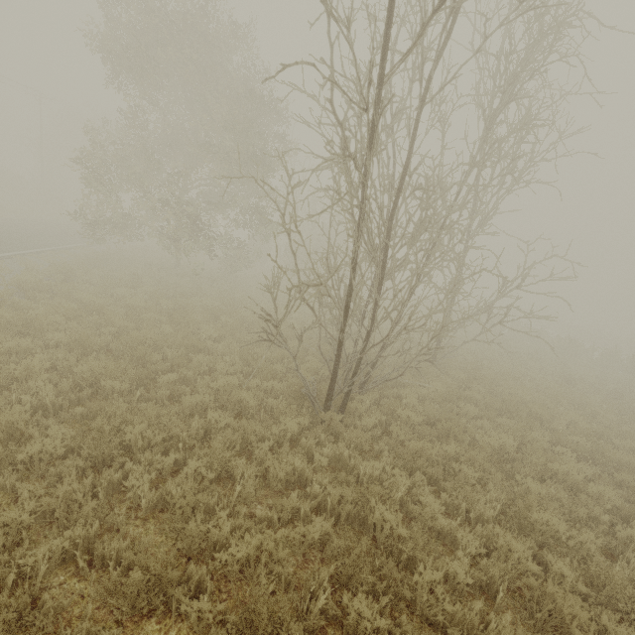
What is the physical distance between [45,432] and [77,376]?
5.77 ft

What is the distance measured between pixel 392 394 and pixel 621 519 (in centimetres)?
519

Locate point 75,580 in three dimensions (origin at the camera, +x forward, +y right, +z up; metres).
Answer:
(3.37, -2.56, -2.79)

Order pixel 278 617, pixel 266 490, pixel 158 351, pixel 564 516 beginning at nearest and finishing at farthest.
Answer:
pixel 278 617 → pixel 266 490 → pixel 564 516 → pixel 158 351

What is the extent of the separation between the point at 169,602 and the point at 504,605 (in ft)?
13.9

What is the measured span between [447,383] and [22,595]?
11.0m

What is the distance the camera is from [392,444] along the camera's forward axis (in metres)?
6.38

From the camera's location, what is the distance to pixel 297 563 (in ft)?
13.5

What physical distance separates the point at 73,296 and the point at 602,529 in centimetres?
1537

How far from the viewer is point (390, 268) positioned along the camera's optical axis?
8.45 m

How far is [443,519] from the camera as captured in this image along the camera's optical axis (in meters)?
5.05

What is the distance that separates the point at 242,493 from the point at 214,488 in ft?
1.34

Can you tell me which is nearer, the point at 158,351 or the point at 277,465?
the point at 277,465

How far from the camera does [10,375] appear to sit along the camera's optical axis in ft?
19.9

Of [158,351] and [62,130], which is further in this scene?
[62,130]

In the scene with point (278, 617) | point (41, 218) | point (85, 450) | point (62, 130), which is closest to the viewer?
point (278, 617)

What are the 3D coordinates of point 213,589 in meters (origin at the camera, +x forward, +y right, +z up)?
(3.59, -1.17, -3.08)

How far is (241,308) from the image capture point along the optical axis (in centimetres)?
1470

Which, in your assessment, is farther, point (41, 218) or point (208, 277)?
point (41, 218)

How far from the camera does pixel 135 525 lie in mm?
4090

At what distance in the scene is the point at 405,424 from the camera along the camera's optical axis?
8.04m

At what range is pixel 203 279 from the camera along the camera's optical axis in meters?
18.0

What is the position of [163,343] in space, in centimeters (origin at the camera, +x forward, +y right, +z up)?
(886, -431, -73)
